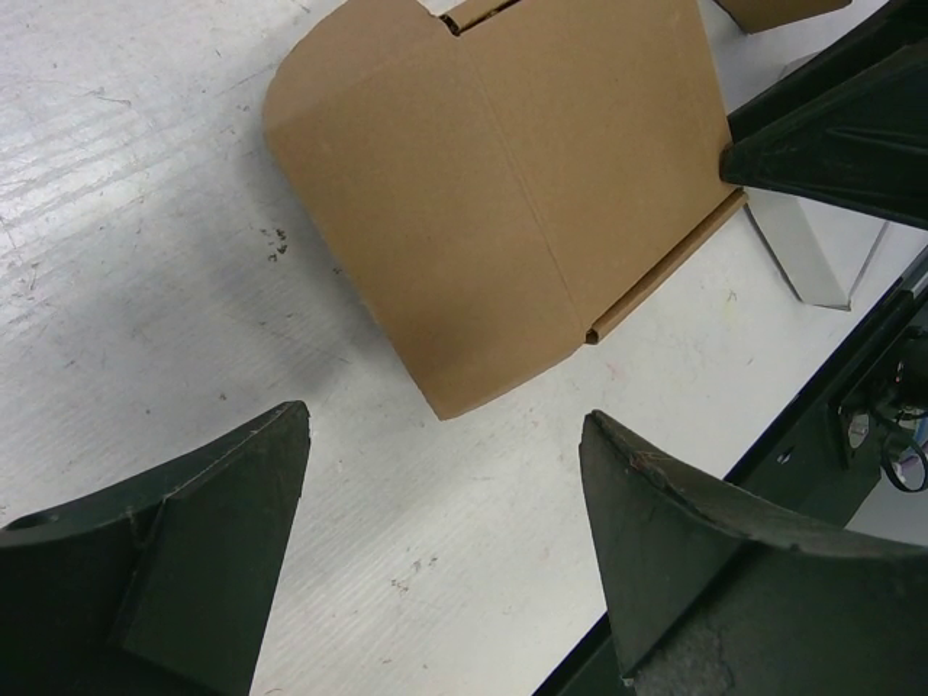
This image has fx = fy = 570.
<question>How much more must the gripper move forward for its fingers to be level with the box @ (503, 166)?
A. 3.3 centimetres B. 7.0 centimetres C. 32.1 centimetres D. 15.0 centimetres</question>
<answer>B. 7.0 centimetres</answer>
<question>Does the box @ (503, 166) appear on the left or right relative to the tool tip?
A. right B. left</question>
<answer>A. right</answer>
